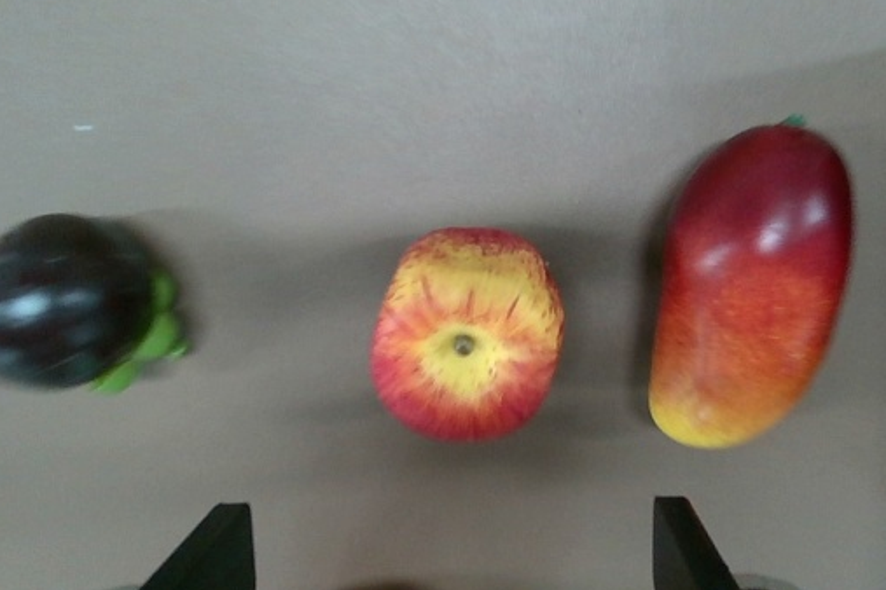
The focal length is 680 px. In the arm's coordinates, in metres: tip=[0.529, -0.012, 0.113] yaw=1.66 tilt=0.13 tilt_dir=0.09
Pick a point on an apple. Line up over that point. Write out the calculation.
Apple: pixel (469, 330)
Going straight down, the gripper lands at: (468, 413)
Gap right in the image ≈ 0.001 m
Gap up in the image ≈ 0.027 m
Image right, in the arm's axes = (cos(yaw), sin(yaw)) = (cos(1.66), sin(1.66)) = (-0.089, 0.996)
Image up, in the arm's axes = (-sin(yaw), cos(yaw)) = (-0.996, -0.089)
Move = gap right × image right + gap up × image up = 0.001 × (-0.089, 0.996) + 0.027 × (-0.996, -0.089) = (-0.027, -0.001) m
Target = tip + move = (0.529, -0.012) + (-0.027, -0.001) = (0.502, -0.013) m
Length of the move = √((-0.027)² + (-0.001)²) = 0.027 m
Lined up to begin with (within 0.02 m)? 0.027 ≥ 0.02, so no
